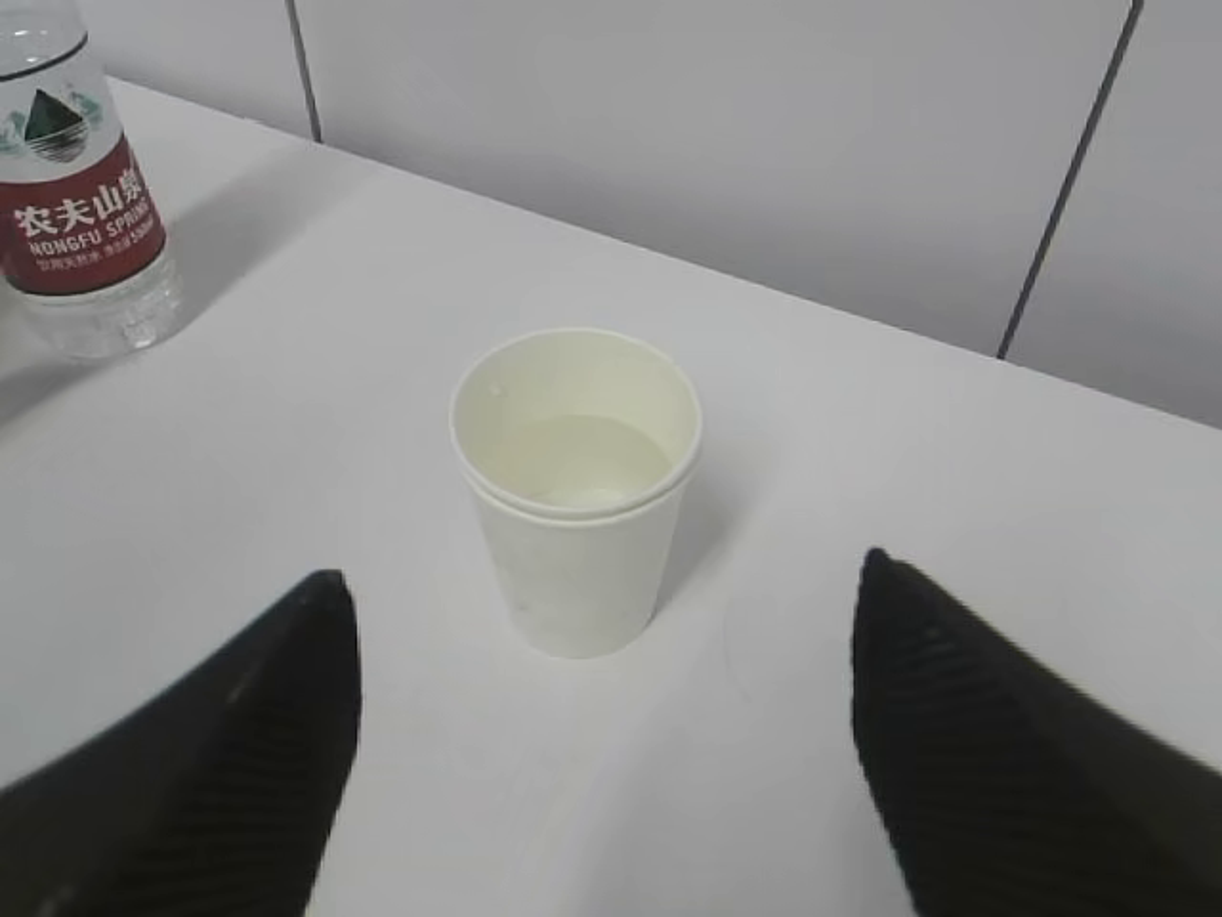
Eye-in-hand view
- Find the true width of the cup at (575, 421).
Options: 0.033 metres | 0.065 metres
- 0.065 metres
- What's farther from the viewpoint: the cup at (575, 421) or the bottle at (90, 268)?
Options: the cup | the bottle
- the bottle
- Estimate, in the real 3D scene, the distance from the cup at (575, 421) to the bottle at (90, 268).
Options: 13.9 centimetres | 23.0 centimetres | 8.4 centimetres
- 23.0 centimetres
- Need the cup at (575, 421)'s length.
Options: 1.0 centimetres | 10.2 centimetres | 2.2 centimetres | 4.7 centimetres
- 10.2 centimetres
